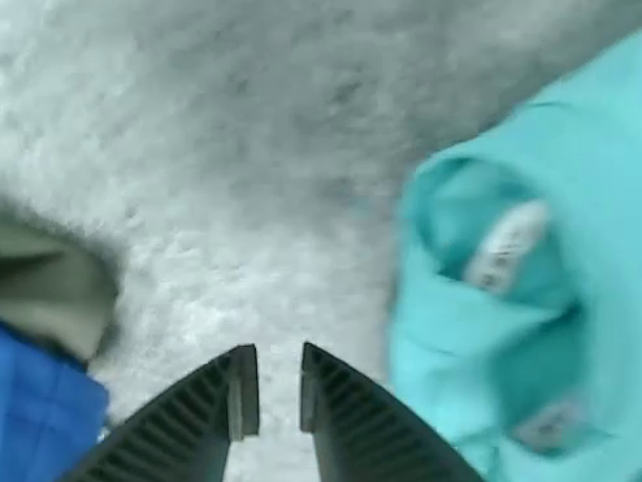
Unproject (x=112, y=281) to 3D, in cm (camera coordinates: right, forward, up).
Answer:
(-5.8, 16.0, -1.1)

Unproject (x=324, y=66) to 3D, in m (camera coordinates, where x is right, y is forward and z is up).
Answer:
(0.001, 0.146, 0.043)

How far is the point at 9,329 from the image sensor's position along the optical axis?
143 millimetres

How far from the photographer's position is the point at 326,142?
15.1 centimetres

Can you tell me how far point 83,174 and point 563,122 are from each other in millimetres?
117

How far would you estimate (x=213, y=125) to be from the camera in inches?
5.90

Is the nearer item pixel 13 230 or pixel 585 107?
pixel 585 107

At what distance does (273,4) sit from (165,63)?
3.0 cm

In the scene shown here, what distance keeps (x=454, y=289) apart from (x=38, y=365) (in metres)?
0.105

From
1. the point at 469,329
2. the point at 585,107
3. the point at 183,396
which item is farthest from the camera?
the point at 469,329

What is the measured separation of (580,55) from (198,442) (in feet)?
0.402

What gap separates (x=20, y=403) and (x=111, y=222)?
0.051m

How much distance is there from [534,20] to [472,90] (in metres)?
0.020

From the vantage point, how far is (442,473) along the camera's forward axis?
3.49 inches

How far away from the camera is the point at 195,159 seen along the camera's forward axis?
152 mm

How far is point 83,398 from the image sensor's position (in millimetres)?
148

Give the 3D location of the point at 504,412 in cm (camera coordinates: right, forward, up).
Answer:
(4.9, 15.7, -4.5)

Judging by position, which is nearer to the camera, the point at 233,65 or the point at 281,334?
the point at 233,65

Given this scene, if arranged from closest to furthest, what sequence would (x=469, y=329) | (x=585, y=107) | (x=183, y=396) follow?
(x=183, y=396) < (x=585, y=107) < (x=469, y=329)

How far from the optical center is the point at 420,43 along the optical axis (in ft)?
0.473

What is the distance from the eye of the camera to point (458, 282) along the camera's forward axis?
0.147m

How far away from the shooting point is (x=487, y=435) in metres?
0.159
